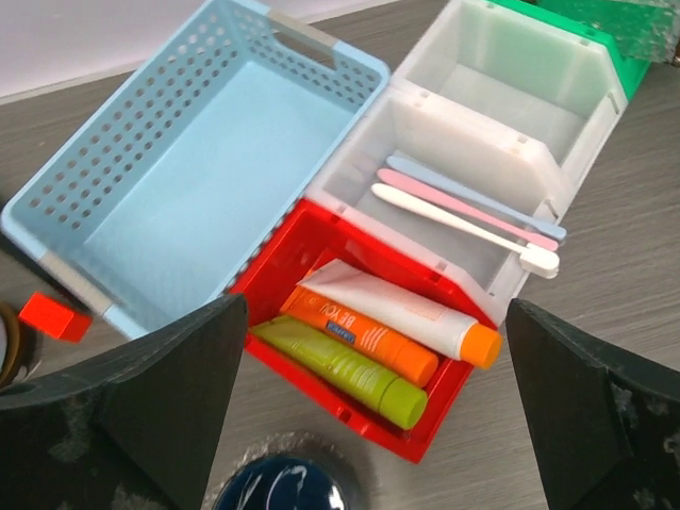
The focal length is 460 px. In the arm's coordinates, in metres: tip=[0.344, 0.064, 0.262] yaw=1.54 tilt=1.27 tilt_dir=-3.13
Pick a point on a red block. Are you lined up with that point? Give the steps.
Red block: pixel (46, 315)
Spot straight below the gripper: (415, 381)
Offset right in the picture ≈ -0.330 m
Offset up in the picture ≈ 0.063 m
Picture right, in the arm's axes = (cos(yaw), sin(yaw)) = (cos(1.54), sin(1.54)) = (0.031, 1.000)
Picture up, in the arm's axes = (-sin(yaw), cos(yaw)) = (-1.000, 0.031)
Move = offset right × picture right + offset up × picture up = -0.330 × (0.031, 1.000) + 0.063 × (-1.000, 0.031) = (-0.073, -0.328) m
Target = tip + move = (0.344, 0.064) + (-0.073, -0.328) = (0.271, -0.264) m
Distance to move = √((-0.073)² + (-0.328)²) = 0.336 m
Lined up (within 0.02 m)? 0.336 ≥ 0.02, so no
